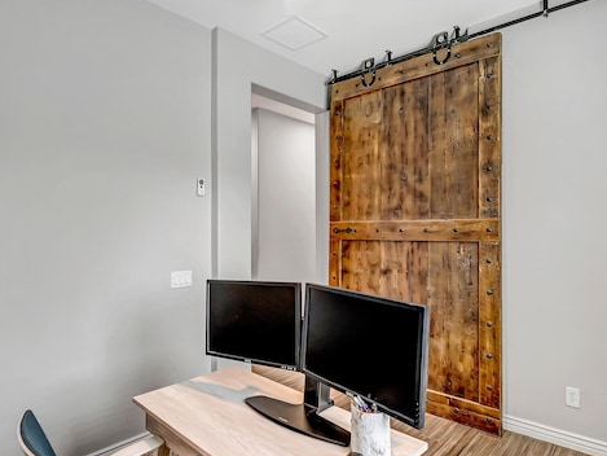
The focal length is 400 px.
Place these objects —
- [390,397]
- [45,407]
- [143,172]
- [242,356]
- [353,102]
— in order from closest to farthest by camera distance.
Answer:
[390,397], [242,356], [45,407], [143,172], [353,102]

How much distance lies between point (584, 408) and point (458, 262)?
3.53 ft

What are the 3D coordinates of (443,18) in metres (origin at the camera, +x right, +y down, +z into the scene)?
(0.92, -1.37, 2.57)

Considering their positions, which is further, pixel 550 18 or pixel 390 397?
pixel 550 18

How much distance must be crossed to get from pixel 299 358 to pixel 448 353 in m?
1.60

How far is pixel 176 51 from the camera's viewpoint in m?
2.57

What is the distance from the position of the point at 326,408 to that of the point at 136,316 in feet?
4.49

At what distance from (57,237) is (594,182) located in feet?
9.66

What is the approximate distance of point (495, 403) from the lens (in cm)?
252

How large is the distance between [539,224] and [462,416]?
1363 mm

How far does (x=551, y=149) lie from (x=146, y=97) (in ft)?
8.16

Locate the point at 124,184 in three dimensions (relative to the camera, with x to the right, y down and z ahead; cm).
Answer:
(-103, -25, 233)

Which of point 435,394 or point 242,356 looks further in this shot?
point 435,394

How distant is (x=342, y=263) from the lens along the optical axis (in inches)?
133

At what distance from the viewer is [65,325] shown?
82.3 inches

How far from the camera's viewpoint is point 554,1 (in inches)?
92.5

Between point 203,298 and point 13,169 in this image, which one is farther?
point 203,298

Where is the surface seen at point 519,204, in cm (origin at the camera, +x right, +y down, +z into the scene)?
(139, -15, 251)

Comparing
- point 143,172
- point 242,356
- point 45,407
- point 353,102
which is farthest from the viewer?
point 353,102

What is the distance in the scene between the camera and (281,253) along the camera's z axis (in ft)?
15.7

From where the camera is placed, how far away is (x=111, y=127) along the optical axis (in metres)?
2.28

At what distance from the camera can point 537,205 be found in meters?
2.43

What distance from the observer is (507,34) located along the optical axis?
2.56 meters
